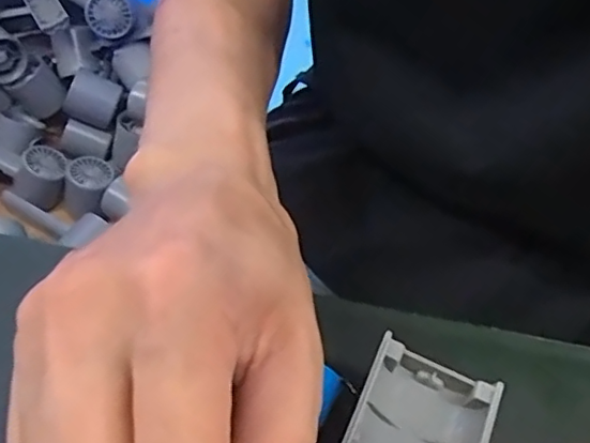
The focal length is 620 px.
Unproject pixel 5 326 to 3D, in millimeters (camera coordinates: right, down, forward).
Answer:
(-95, 35, 194)

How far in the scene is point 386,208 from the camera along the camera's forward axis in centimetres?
35.0

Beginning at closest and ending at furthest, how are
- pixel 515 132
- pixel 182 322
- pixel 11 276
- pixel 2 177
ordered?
pixel 182 322 < pixel 11 276 < pixel 515 132 < pixel 2 177

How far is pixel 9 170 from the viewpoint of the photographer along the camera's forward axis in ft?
2.300

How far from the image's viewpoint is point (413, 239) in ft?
1.121

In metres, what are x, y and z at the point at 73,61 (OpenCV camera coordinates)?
(-0.269, -0.192, 0.733)

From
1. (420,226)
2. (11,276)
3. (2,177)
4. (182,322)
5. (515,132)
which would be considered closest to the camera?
(182,322)

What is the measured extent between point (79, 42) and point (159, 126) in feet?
1.909

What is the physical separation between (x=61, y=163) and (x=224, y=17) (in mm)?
508

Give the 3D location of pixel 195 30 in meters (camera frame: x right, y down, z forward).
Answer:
(-0.044, -0.082, 0.268)

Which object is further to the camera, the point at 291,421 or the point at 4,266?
the point at 4,266

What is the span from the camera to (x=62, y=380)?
0.122 m

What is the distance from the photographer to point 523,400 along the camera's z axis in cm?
21.5

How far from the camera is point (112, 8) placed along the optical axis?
2.248ft

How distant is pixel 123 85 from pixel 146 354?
69.1cm

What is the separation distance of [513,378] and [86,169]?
22.96 inches

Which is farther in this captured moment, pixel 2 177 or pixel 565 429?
pixel 2 177

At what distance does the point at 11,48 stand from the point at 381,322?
2.145 feet

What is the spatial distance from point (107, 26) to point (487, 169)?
20.96 inches

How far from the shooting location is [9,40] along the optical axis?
0.699 m

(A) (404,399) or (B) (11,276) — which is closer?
(A) (404,399)

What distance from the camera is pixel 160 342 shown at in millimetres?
118

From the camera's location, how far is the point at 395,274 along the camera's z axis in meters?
0.345
